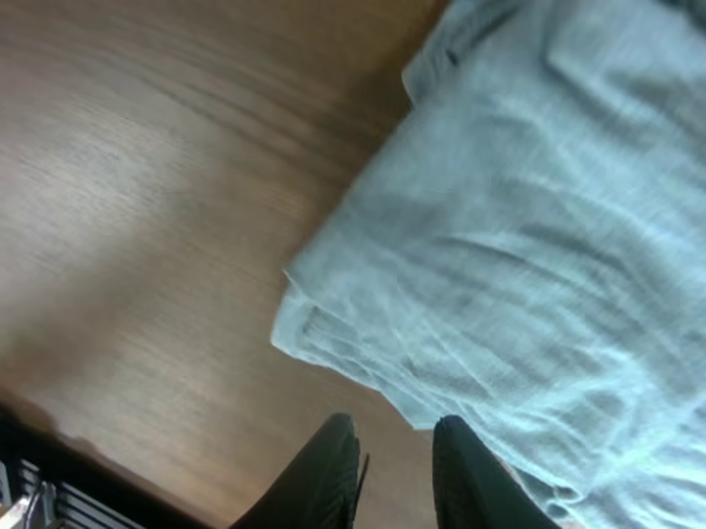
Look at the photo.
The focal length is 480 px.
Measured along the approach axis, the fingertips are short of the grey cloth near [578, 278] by 86 millimeters.
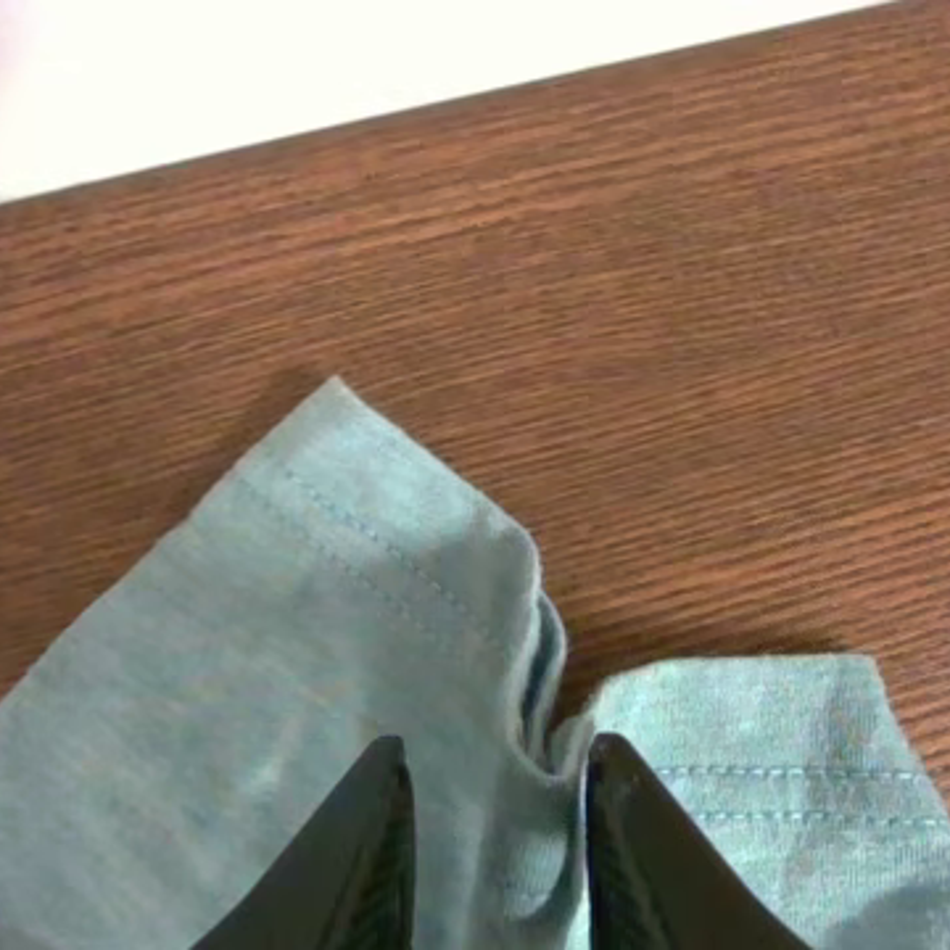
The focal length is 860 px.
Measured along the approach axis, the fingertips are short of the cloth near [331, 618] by 34 millimeters.
